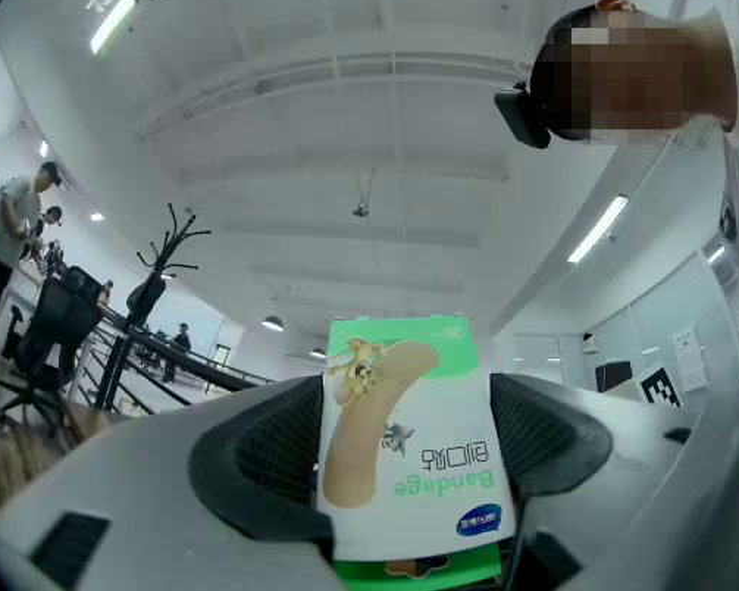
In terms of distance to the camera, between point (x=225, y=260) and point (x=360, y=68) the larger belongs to point (x=225, y=260).
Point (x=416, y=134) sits 2.36 meters from the camera.
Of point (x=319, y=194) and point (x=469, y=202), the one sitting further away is point (x=319, y=194).
